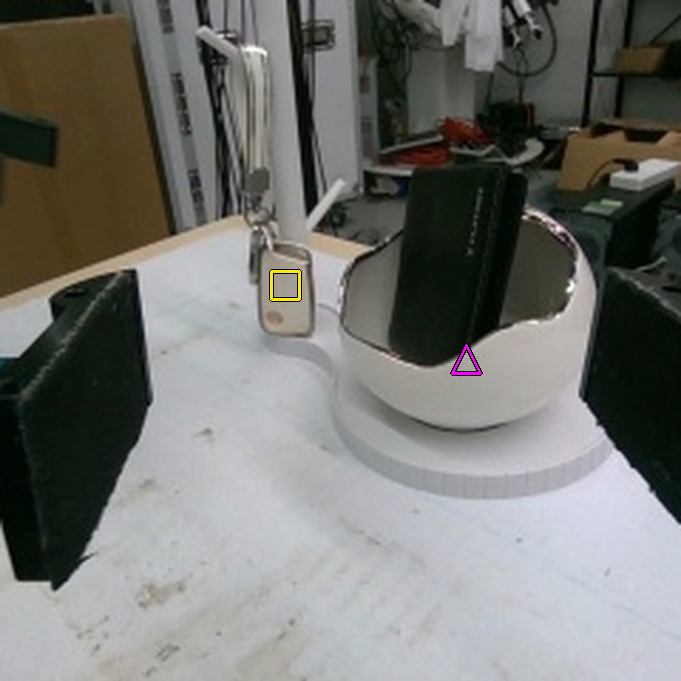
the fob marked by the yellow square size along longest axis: 6.7 cm
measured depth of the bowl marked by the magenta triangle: 27.5 cm
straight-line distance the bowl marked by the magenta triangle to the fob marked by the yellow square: 18.2 cm
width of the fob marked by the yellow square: 3.8 cm
